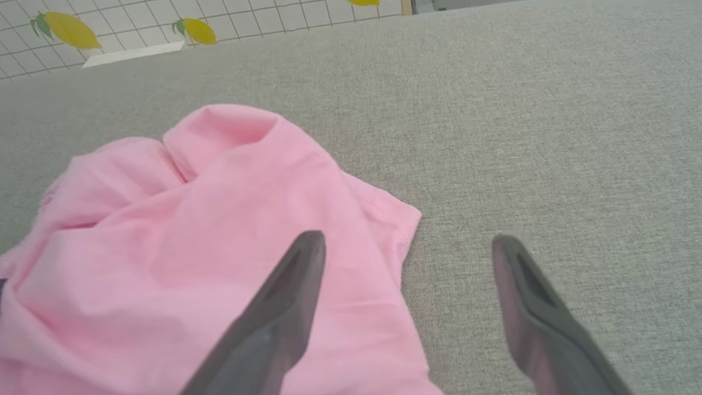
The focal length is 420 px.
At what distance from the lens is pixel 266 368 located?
7.2 centimetres

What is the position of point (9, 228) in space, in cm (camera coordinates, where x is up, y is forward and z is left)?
(-1.8, 26.7, 20.2)

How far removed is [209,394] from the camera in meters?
0.065

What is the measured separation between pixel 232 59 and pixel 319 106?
123mm

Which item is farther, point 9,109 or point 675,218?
point 9,109

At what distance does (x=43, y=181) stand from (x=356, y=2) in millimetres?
688

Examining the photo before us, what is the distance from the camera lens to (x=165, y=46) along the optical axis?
0.913 metres

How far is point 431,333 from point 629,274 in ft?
0.295

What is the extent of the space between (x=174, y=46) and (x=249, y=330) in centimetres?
95.9

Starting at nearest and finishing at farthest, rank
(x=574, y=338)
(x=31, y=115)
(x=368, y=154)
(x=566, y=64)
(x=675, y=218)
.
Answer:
(x=574, y=338), (x=675, y=218), (x=368, y=154), (x=566, y=64), (x=31, y=115)

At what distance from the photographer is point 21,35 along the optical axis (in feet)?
3.012

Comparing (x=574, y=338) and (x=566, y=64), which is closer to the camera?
(x=574, y=338)

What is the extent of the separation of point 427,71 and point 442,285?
17.0 centimetres

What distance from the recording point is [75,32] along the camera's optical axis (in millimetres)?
908

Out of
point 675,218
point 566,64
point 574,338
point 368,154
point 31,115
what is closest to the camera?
point 574,338

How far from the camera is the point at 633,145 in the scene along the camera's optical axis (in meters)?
0.217

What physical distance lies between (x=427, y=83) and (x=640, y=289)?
0.181 metres

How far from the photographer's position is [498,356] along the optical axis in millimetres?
162

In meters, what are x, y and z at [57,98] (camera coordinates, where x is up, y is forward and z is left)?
(0.082, 0.373, 0.243)

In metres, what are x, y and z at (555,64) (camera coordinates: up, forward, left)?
(0.090, 0.277, -0.139)

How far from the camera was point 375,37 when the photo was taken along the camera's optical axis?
1.161 feet

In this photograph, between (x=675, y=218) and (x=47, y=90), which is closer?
(x=675, y=218)

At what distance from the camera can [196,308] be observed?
0.150 m
